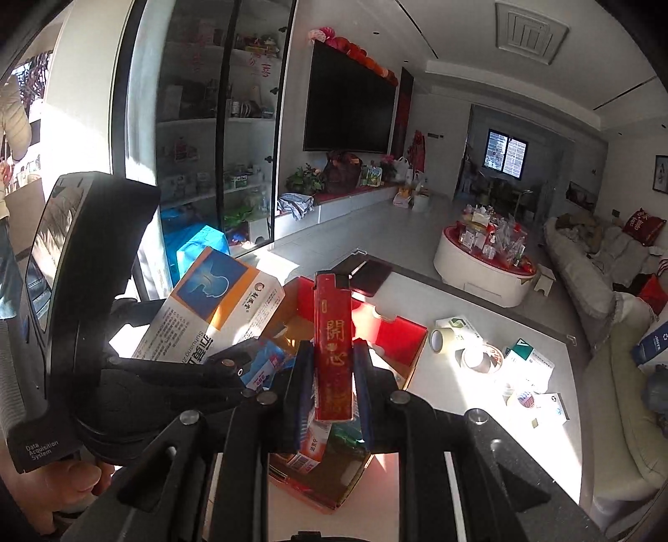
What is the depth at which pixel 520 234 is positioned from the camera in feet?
4.027

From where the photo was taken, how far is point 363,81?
7.083 ft

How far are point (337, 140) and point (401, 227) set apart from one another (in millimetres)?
1126

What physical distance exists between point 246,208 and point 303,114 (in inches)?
37.75

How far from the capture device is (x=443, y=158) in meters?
4.379

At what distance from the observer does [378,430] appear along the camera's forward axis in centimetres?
6.4

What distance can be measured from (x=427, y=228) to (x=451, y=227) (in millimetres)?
1001

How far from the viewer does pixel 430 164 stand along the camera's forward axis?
4539 millimetres

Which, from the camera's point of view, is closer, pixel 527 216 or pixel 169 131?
pixel 169 131

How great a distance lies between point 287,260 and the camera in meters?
1.769

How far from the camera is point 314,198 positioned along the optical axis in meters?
2.135

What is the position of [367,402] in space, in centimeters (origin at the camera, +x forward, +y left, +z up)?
(7.5, -1.1, -3.8)

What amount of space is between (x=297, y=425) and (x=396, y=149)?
433.8 centimetres

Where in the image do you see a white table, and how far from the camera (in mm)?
(445, 395), 367 mm

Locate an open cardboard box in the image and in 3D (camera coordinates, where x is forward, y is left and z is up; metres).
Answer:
(401, 342), at (0.398, -0.111, -0.098)

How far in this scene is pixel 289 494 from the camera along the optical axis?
0.222 meters

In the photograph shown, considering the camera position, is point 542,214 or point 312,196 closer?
point 312,196

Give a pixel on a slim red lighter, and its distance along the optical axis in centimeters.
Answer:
[333, 334], 11.8 centimeters

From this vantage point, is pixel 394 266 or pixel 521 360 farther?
pixel 394 266

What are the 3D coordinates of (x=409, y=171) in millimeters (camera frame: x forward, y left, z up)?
(3568, -1178, 1684)
